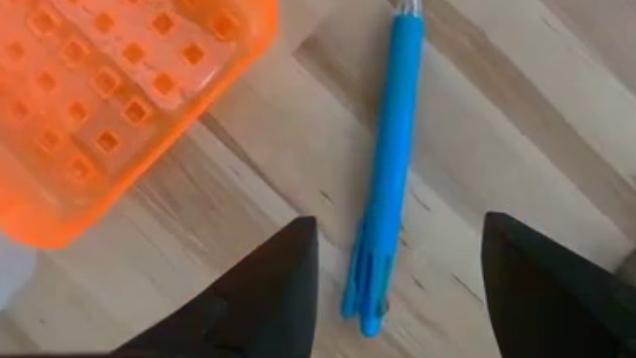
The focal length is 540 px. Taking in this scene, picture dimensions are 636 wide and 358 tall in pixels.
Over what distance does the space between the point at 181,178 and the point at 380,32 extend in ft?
0.34

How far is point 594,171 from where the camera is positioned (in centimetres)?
22.4

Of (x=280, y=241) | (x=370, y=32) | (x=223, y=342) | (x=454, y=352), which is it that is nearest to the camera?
(x=223, y=342)

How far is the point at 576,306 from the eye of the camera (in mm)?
66

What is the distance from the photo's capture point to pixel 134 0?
216 millimetres

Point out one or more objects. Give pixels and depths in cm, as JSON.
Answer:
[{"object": "blue pen", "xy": [382, 158], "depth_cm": 21.6}]

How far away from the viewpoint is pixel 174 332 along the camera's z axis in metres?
0.06

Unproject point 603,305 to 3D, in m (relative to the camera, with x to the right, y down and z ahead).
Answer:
(0.035, 0.015, 0.065)

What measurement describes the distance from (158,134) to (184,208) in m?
0.03

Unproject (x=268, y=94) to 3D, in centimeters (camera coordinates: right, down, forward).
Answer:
(-2.0, -3.5, 22.3)

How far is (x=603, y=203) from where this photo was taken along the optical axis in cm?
22.6

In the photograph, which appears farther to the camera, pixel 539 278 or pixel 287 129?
pixel 287 129

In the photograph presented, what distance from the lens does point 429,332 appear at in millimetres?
237

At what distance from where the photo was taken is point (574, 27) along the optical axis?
215 millimetres

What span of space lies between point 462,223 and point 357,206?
4.5cm

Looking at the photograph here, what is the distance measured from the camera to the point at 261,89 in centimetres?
22.3

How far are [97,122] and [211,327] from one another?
0.18 meters

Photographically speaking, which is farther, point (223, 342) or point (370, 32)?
point (370, 32)
